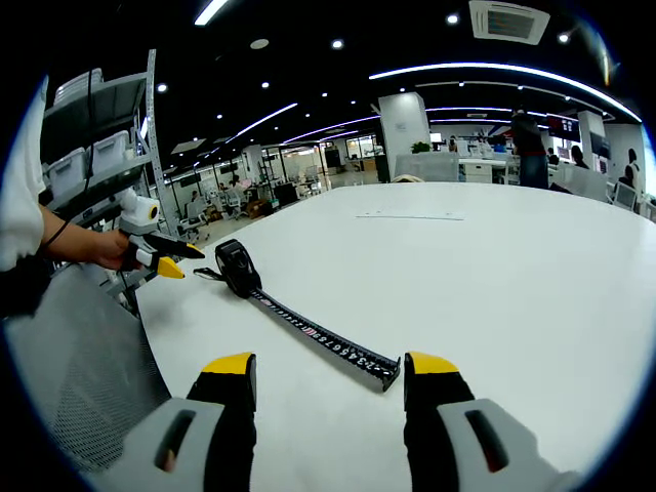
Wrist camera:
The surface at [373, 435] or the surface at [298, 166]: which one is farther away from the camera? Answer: the surface at [298, 166]
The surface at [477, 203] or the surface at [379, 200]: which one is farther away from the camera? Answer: the surface at [379, 200]
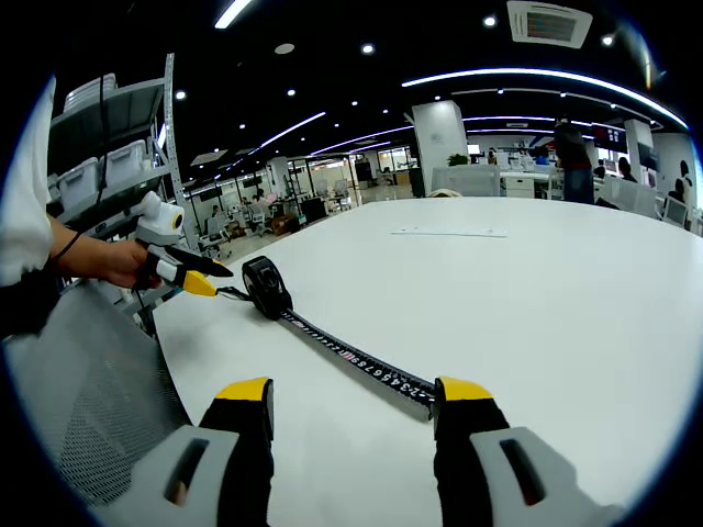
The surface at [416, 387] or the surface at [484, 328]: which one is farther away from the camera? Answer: the surface at [484, 328]
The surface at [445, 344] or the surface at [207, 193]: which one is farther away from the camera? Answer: the surface at [207, 193]
